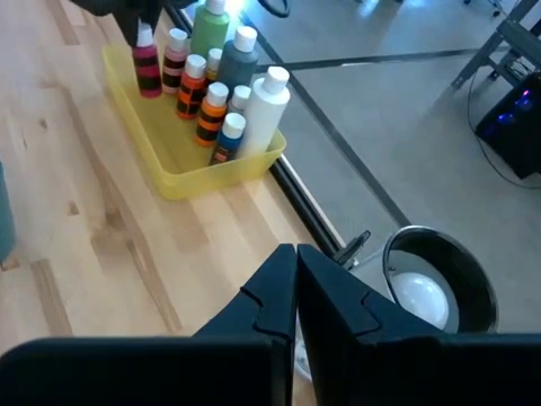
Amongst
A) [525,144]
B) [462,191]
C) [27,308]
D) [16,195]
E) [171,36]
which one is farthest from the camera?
[525,144]

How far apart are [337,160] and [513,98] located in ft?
4.23

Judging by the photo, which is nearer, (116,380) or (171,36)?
(116,380)

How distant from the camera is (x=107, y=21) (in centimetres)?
65.3

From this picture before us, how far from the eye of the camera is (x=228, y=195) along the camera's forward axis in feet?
1.71

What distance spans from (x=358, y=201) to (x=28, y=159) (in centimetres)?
153.8

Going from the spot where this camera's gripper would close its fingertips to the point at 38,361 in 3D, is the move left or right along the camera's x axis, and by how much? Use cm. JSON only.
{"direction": "left", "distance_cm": 3.2}

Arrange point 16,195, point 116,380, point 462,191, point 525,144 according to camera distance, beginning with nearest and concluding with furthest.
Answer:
1. point 116,380
2. point 16,195
3. point 462,191
4. point 525,144

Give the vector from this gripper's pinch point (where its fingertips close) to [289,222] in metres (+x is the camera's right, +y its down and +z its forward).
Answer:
(0.016, 0.011, 0.418)

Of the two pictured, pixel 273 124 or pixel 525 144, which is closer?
pixel 273 124

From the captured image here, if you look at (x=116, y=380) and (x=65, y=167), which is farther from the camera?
(x=65, y=167)

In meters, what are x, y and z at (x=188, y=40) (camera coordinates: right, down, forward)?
(-0.121, -0.241, 0.539)

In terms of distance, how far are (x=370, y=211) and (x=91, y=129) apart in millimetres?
1482

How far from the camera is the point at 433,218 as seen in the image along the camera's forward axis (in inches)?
75.23

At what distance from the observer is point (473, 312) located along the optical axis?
31.9 centimetres

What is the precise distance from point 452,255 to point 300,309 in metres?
0.29

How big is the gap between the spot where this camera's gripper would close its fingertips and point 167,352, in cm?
7.7

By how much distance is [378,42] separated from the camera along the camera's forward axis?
2844 millimetres

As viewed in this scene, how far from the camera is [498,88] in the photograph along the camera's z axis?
297.9 centimetres

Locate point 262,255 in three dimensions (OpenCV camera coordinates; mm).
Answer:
(-11, 68, 483)

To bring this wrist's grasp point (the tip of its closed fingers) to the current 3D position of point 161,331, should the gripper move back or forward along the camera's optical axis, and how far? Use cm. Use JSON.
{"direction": "forward", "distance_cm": 28.4}

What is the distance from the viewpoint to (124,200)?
466 mm

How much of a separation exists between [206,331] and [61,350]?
0.092 ft

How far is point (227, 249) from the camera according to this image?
47.3 cm

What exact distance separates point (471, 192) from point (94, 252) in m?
2.21

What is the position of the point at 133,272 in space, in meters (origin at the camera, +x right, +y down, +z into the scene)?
(-0.156, 0.079, 0.419)

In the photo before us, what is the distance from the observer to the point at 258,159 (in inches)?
19.83
